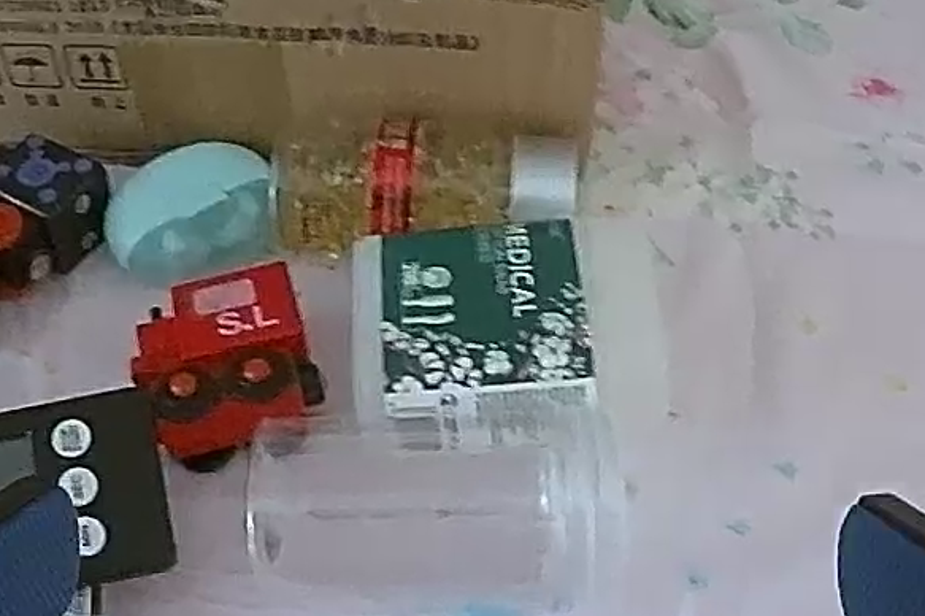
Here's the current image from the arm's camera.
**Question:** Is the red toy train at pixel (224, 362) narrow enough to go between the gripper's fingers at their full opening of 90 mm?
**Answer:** yep

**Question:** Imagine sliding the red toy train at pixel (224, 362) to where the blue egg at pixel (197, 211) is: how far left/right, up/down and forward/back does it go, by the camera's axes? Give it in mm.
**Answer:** left 17, up 42, forward 43

